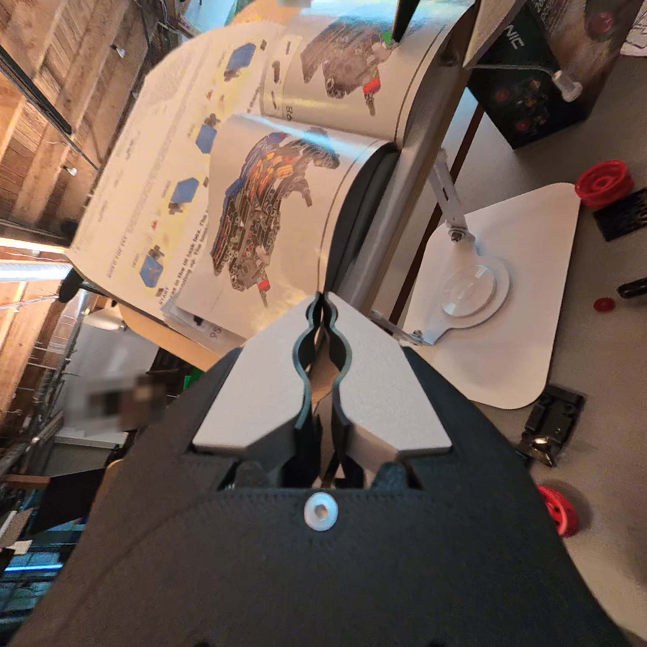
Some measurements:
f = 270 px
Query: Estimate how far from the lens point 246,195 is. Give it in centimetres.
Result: Point 246,195 sits about 17.9 cm away.
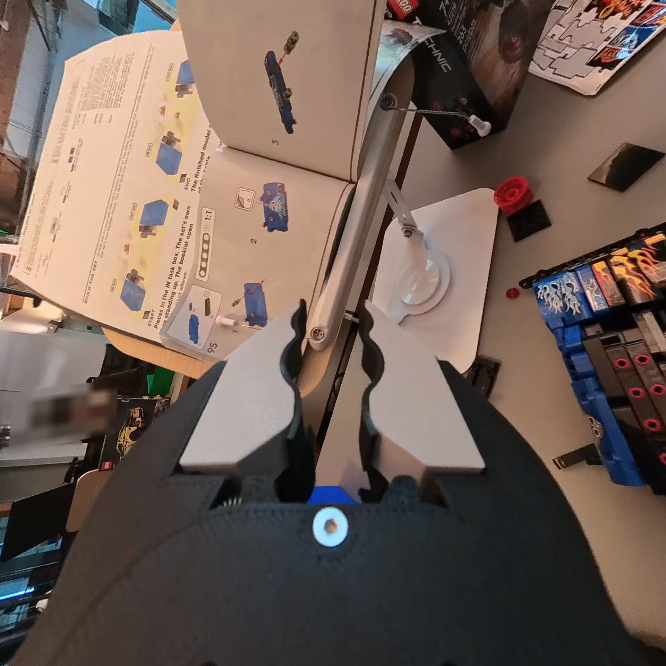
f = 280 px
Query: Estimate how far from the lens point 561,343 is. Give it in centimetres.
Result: Point 561,343 sits about 19.7 cm away.
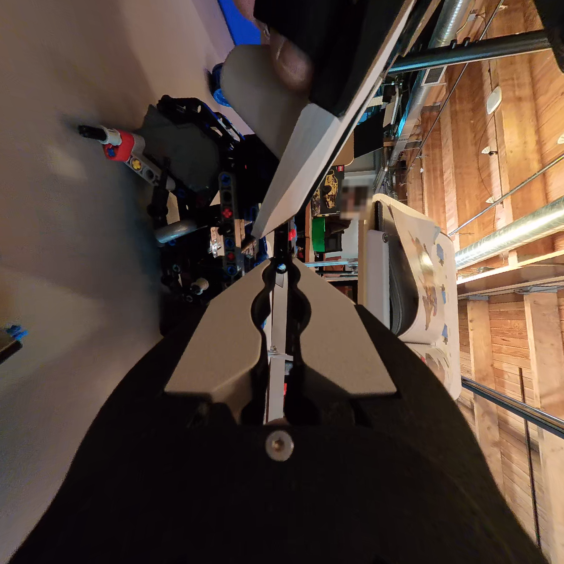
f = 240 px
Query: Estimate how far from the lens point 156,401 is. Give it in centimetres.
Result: Point 156,401 sits about 6.1 cm away.
